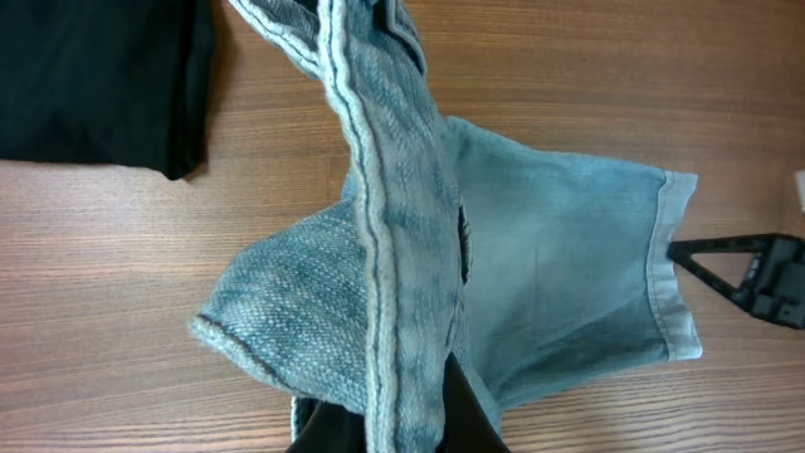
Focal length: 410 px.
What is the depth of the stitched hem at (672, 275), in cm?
41.0
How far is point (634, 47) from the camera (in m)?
0.41
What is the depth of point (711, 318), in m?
0.42
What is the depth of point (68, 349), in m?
0.33
